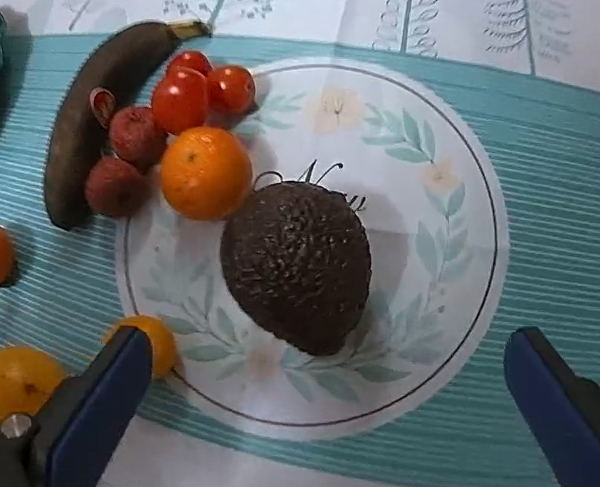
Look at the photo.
In terms of depth, which comes first from the camera: the white plate @ column 445, row 359 or the dark banana @ column 98, row 126?
Answer:
The white plate is nearer the lens.
What's the distance from my viewpoint to the avocado @ column 298, row 267?
Answer:
About 16.1 cm from the camera.
Which one is closer to the lens, point column 133, row 76 or point column 465, row 174, in this image?
Answer:
Point column 465, row 174 is closer.
Report the depth value at point column 328, row 308.
Answer:
Roughly 16.5 cm from the viewpoint.
